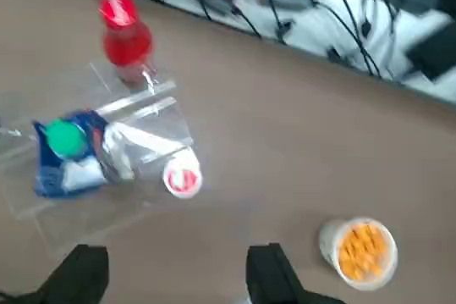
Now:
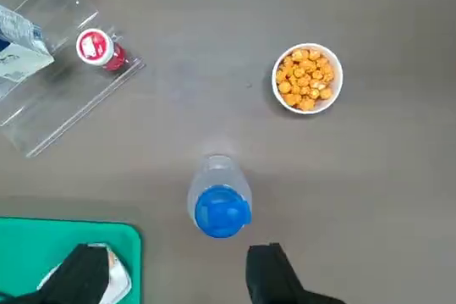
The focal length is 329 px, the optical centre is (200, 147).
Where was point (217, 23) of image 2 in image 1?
[286, 169]
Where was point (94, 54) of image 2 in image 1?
[181, 187]
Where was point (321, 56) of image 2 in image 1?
[378, 232]
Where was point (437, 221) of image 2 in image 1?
out of view
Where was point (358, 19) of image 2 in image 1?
[404, 198]
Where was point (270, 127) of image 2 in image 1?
[310, 279]
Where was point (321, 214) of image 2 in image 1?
out of view
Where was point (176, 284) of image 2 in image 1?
out of view
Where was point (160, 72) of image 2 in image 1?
[220, 201]
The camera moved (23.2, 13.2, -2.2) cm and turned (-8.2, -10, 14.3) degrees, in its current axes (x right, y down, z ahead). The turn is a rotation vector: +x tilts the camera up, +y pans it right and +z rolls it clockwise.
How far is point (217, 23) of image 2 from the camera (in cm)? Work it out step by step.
Match in image 1: (286, 169)
Lens distortion: small
Corrected for the turn = (286, 169) rotated by (8.2, 10, -14.3) degrees = (348, 91)
Parallax in x = 348 - 217 = 131 px
Pixels from centre = 348 - 200 = 148 px
Depth = (focal length × move right - pixels from centre × move ahead) / parallax = (329 × 23.2 - 148 × (-2.2)) / 131 = (7632.8 - (-325.6)) / 131 = 7958.4 / 131 = 60.8 cm
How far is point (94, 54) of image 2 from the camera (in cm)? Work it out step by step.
Match in image 1: (181, 187)
Lens distortion: small
Corrected for the turn = (181, 187) rotated by (8.2, 10, -14.3) degrees = (243, 136)
Parallax in x = 243 - 94 = 149 px
Pixels from centre = 243 - 200 = 43 px
Depth = (focal length × move right - pixels from centre × move ahead) / parallax = (329 × 23.2 - 43 × (-2.2)) / 149 = (7632.8 - (-94.6)) / 149 = 7727.4 / 149 = 51.9 cm
